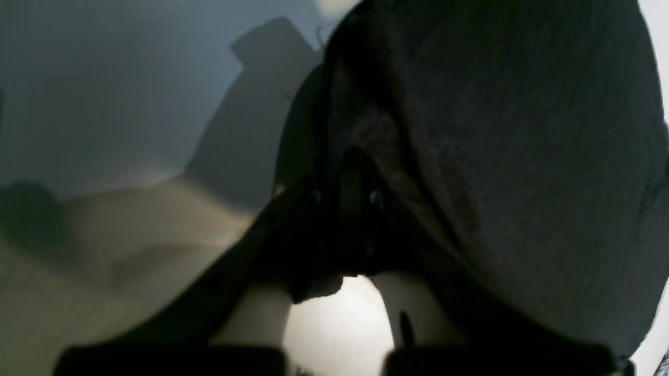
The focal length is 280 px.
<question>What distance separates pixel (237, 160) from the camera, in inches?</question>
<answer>About 4.7 in from the camera.</answer>
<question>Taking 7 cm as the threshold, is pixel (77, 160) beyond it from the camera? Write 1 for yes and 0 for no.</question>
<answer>1</answer>
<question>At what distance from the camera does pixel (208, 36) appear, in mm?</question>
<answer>109 mm, roughly.</answer>
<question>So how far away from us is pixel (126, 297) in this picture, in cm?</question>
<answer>It's roughly 11.0 cm from the lens.</answer>
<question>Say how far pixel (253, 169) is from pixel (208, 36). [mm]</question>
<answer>Just about 54 mm.</answer>
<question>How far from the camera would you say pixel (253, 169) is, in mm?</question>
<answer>Pixel (253, 169) sits about 124 mm away.</answer>
